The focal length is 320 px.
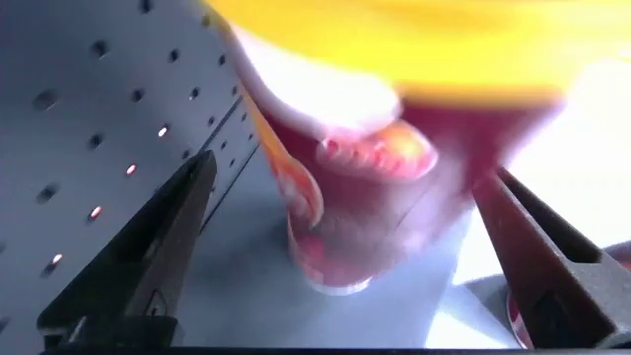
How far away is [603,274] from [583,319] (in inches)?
0.48

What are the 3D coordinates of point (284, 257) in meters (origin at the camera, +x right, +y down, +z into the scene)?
(-0.021, 0.052, 0.221)

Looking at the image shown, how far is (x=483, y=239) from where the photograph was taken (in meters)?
0.23

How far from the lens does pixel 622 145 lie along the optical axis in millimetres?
252

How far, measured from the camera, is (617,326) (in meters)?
0.06

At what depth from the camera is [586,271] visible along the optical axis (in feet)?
0.24

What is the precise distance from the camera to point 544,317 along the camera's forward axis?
0.08 meters

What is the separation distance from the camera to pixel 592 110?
0.886 ft

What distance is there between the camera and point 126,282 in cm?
7.2

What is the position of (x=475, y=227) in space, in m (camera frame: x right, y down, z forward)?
(0.115, 0.033, 0.229)

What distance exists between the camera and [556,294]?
0.256 ft

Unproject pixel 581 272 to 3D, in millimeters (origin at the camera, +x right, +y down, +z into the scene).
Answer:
(62, 21, 74)

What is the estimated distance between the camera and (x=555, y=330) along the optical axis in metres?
0.08
